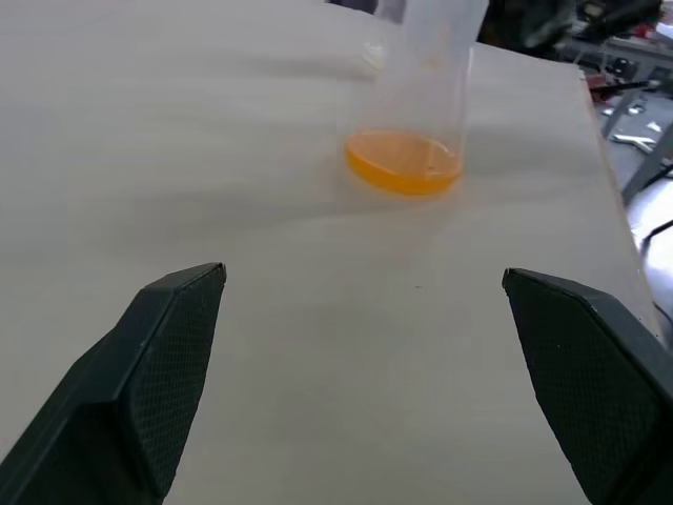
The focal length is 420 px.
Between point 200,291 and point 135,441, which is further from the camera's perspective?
point 200,291

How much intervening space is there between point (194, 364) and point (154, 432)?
17mm

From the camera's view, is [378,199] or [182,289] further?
[378,199]

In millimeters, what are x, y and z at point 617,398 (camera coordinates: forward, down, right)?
(63, 22, 44)

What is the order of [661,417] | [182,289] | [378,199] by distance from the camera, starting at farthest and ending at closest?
[378,199] > [182,289] > [661,417]

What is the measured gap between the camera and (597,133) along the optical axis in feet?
1.345

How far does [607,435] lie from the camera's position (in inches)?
2.56

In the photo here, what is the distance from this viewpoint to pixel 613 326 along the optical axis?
0.067 metres

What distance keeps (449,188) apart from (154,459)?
0.819 ft

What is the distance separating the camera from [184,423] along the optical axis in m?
0.074

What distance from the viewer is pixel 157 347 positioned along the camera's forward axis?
0.213ft

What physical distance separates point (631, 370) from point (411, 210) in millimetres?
198

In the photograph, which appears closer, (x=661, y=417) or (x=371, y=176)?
(x=661, y=417)

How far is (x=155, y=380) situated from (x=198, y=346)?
1.9cm

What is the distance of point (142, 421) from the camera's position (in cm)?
6.1

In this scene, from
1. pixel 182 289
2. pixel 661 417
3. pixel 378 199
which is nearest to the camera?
pixel 661 417

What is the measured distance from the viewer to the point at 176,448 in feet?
0.232

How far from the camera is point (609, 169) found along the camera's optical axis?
1.164 ft

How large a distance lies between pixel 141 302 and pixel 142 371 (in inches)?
0.60

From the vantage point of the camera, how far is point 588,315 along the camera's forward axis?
7.0 cm

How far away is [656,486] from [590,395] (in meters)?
0.014

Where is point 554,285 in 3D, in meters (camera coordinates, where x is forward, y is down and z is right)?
(0.082, 0.006, 0.044)

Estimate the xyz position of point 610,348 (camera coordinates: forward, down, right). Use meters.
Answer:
(0.065, 0.015, 0.044)
